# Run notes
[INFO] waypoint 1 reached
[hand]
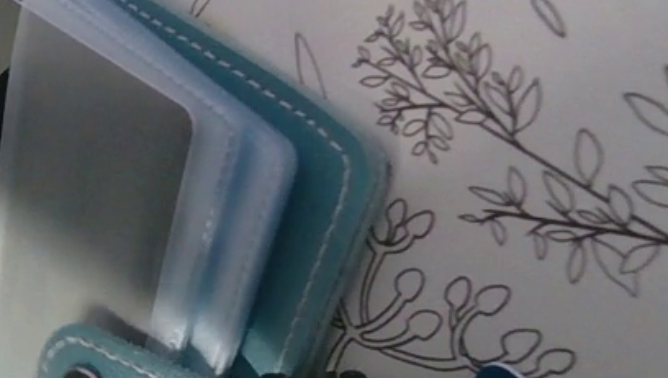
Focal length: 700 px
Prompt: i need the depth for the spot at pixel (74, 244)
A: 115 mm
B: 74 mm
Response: A

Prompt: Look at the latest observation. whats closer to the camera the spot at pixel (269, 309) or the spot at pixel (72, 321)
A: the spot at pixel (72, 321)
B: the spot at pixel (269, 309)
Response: B

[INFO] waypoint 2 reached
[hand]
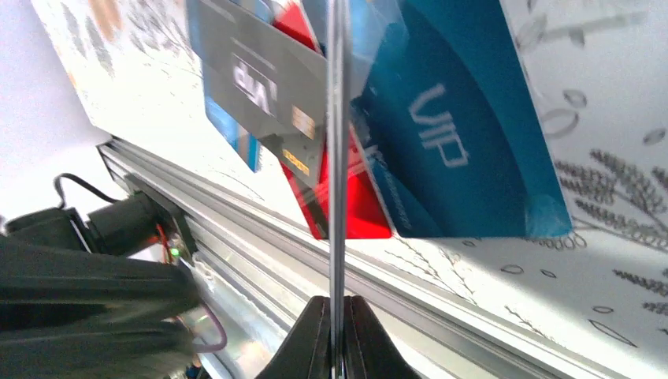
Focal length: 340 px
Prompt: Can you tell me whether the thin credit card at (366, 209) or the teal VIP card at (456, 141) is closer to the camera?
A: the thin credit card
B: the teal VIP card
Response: B

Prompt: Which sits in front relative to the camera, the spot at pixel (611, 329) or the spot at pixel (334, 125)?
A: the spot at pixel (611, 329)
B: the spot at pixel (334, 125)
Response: A

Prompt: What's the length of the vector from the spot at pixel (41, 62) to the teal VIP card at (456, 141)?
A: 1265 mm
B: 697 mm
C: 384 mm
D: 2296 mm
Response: B

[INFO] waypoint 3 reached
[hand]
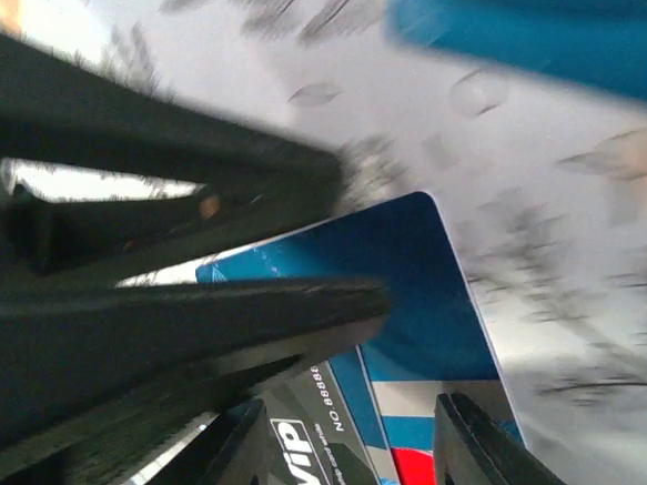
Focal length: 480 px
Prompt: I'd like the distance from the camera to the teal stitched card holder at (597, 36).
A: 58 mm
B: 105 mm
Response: A

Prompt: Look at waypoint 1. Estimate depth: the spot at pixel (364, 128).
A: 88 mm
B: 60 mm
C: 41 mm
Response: A

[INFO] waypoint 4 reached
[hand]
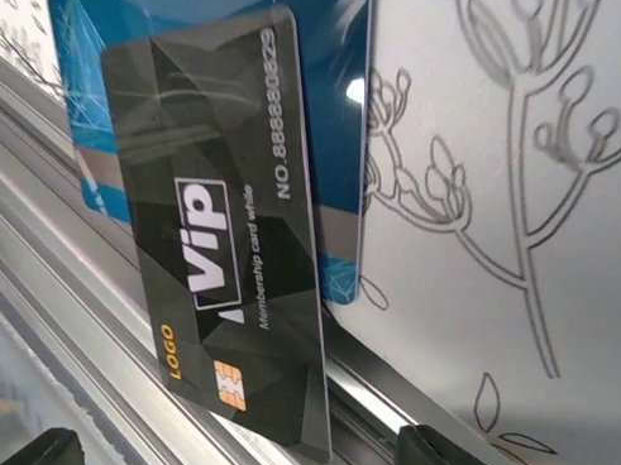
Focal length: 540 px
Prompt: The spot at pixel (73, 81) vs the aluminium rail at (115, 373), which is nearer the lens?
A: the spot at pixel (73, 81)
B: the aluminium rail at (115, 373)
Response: A

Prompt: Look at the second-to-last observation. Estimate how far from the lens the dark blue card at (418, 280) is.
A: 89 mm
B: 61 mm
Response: A

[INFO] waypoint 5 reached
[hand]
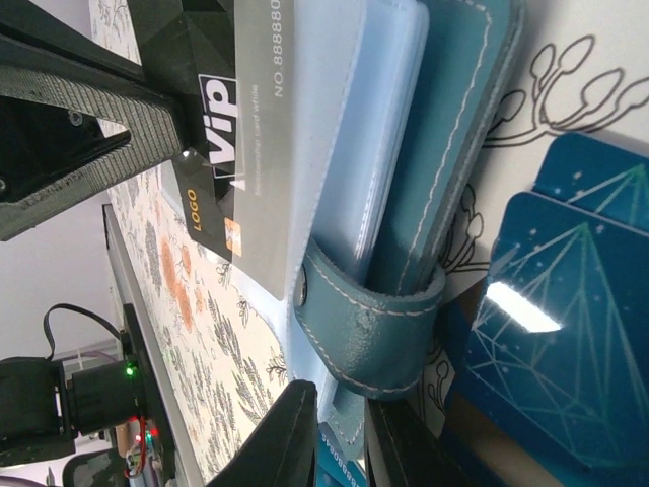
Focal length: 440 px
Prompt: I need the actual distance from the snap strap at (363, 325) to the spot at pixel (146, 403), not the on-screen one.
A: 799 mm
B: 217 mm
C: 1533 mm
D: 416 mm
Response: D

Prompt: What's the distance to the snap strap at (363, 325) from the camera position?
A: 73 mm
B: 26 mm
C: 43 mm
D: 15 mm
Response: A

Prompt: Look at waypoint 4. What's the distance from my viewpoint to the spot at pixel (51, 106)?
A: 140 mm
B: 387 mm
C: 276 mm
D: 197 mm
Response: A

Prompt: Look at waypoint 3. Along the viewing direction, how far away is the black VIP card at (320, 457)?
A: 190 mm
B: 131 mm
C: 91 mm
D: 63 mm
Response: B

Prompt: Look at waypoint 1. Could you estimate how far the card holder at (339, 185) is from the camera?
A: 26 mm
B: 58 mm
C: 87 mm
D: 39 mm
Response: C

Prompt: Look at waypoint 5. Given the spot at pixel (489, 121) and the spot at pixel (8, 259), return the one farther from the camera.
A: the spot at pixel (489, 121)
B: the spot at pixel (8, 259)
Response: B

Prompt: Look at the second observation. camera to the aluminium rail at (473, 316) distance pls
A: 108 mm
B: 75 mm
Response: A

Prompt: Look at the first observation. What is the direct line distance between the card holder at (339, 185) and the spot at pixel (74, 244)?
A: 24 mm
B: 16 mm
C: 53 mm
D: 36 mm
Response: C

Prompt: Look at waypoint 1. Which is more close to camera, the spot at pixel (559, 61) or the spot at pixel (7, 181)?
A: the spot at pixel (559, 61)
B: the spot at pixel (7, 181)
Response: A

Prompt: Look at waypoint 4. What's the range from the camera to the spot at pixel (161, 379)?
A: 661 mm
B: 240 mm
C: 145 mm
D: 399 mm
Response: C

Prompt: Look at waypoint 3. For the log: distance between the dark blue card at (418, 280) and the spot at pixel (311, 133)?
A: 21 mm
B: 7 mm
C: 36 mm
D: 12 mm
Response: C

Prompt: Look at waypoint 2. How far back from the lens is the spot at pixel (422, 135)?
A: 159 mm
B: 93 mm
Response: B

